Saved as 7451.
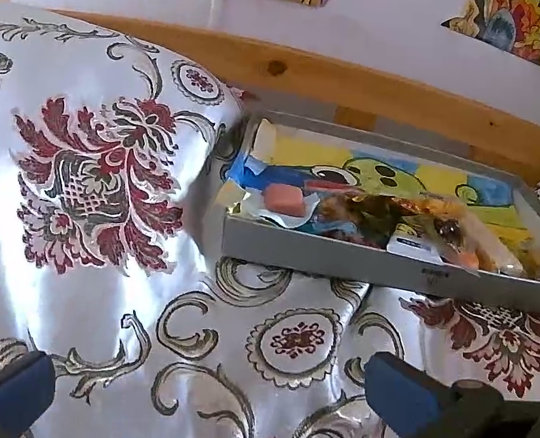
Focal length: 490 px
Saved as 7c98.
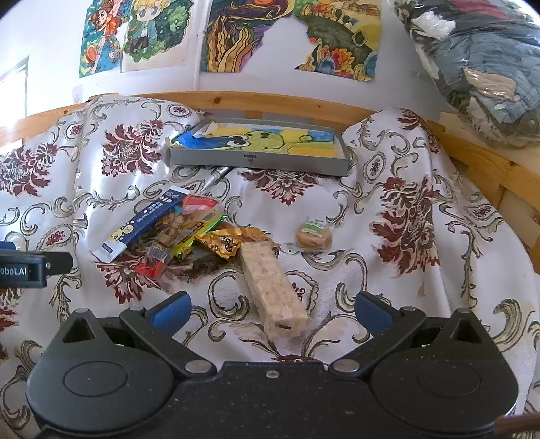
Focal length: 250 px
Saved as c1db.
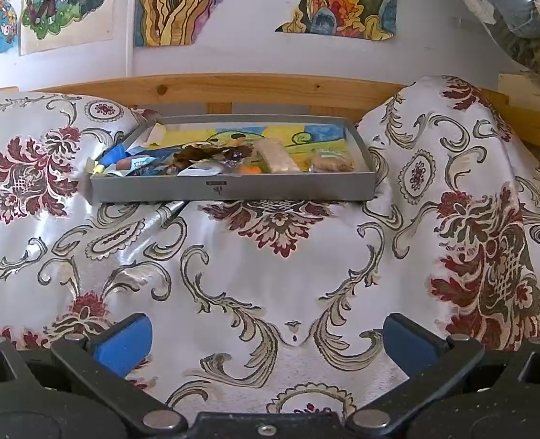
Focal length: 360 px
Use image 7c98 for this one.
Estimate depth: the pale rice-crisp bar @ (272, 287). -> 238 millimetres
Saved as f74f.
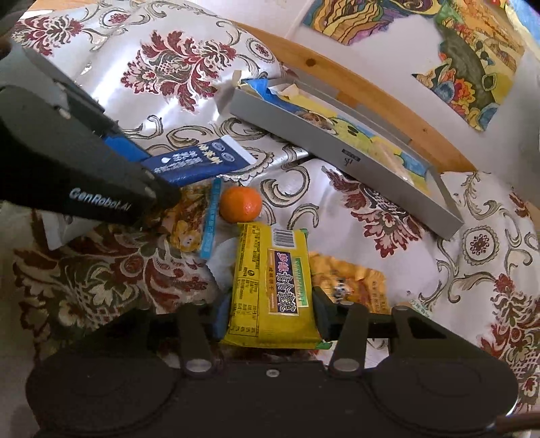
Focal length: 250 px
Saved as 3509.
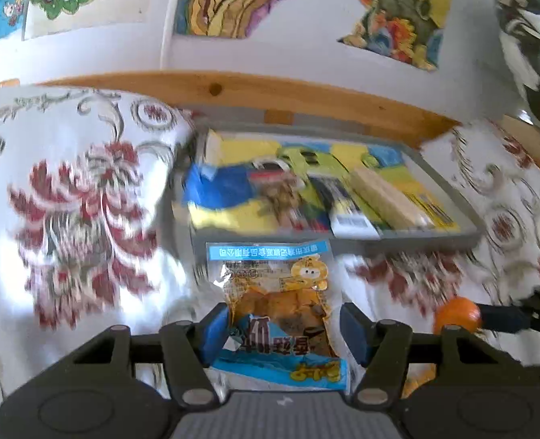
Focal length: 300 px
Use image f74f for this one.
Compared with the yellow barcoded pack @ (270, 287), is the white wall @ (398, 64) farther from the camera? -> Yep
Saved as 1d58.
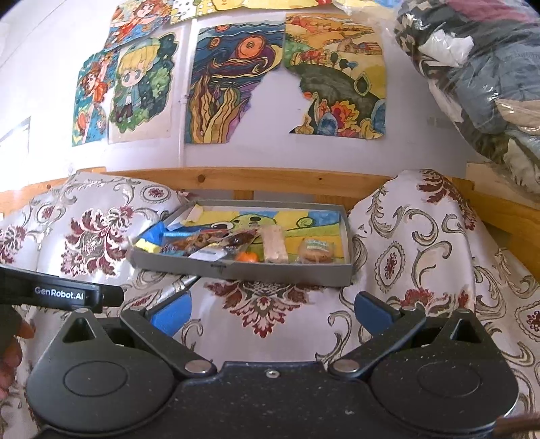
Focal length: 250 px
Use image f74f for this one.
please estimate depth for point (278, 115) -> 284 millimetres
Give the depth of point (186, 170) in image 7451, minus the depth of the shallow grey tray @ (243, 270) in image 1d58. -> 62 millimetres
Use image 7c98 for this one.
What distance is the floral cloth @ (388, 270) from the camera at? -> 286 millimetres
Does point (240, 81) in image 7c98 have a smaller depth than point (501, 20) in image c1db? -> Nope
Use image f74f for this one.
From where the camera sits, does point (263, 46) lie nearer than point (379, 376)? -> Nope
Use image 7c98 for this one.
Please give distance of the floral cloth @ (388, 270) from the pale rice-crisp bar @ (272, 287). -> 150 millimetres
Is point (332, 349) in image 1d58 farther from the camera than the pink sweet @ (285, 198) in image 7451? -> Nope
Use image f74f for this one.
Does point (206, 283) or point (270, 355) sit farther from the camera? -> Point (206, 283)
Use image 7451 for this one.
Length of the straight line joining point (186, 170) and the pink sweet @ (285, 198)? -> 88 millimetres
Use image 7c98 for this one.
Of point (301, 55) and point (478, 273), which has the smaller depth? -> Point (478, 273)
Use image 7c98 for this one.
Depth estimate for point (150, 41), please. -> 587 millimetres
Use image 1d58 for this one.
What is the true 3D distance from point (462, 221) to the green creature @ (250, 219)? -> 419 millimetres
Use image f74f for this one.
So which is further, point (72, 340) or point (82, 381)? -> Point (72, 340)
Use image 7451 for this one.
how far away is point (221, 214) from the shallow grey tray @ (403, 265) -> 147 millimetres
